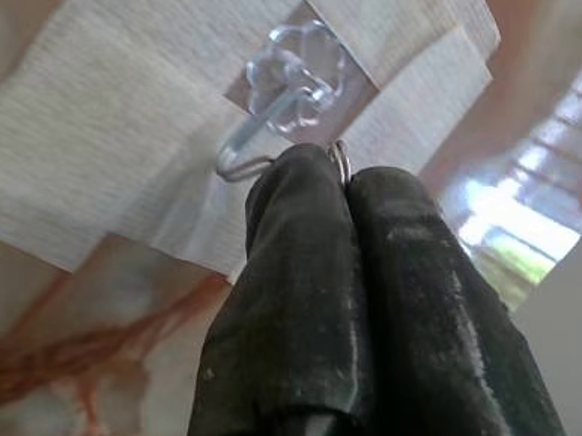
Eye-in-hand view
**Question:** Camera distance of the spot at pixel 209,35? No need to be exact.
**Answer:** 105 mm

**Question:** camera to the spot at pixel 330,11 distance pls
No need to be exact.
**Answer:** 117 mm

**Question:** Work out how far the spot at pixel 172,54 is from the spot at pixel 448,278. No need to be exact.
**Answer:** 65 mm

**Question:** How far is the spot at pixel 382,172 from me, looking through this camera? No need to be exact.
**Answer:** 96 mm

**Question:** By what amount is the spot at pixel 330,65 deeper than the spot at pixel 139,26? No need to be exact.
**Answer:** 28 mm

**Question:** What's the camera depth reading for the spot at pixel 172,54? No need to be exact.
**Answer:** 104 mm

